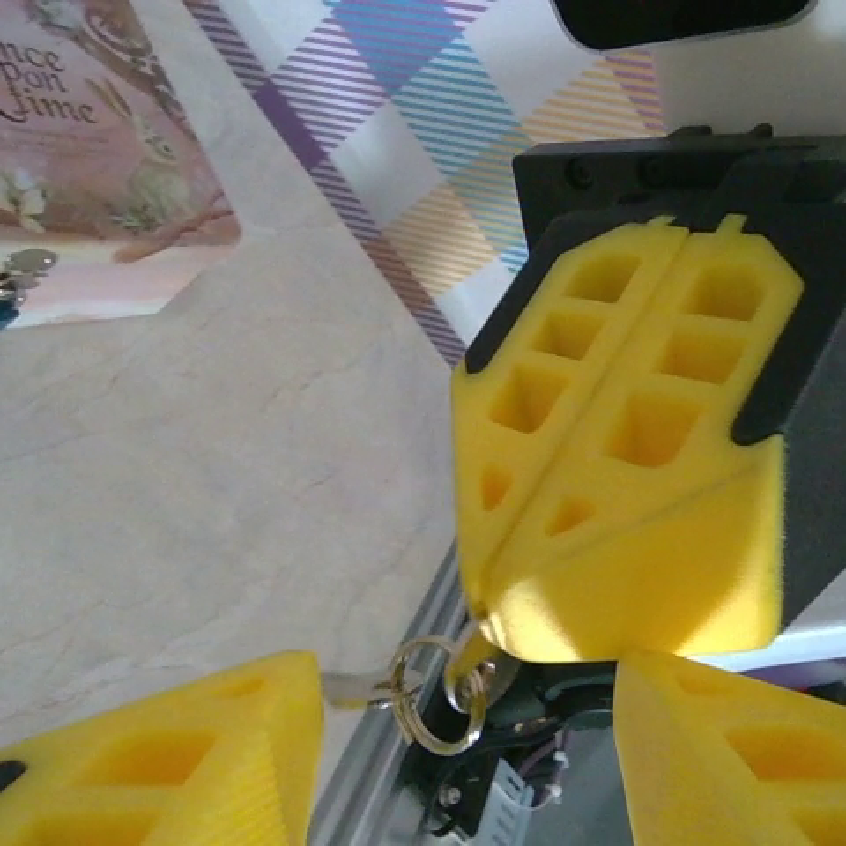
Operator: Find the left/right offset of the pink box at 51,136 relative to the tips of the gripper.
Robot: From here, 189 millimeters left.
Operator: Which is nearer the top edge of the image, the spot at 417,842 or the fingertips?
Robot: The fingertips are closer to the top edge than the spot at 417,842.
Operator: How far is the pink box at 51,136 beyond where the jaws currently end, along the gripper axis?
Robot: Around 275 millimeters to go.
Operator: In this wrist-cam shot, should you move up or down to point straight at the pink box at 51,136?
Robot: The gripper should go up.
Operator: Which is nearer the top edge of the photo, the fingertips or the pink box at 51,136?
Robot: The pink box at 51,136 is closer to the top edge than the fingertips.
